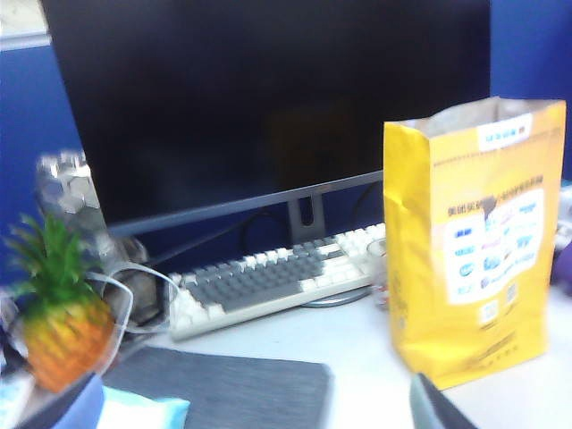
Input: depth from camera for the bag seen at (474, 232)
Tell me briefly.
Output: The estimated depth of the bag seen at (474, 232) from the camera is 14.5 in.
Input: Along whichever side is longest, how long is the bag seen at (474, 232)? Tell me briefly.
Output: In real life, the bag seen at (474, 232) is about 11.7 in long.
